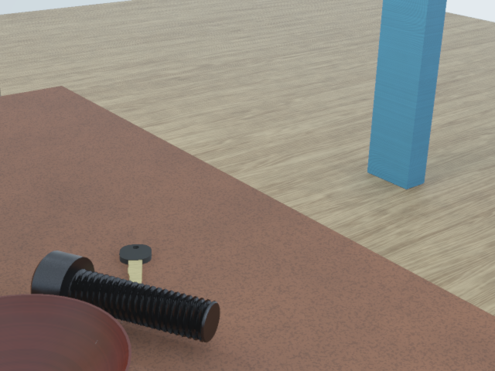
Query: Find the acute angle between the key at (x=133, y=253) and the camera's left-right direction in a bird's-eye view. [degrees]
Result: 84
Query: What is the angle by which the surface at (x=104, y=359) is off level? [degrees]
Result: 41
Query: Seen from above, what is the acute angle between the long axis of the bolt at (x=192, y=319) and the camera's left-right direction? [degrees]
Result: 22
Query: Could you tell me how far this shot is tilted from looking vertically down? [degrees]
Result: 66
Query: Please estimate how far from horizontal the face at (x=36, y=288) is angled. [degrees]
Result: 73
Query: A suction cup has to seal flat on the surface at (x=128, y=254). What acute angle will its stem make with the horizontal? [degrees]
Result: 90
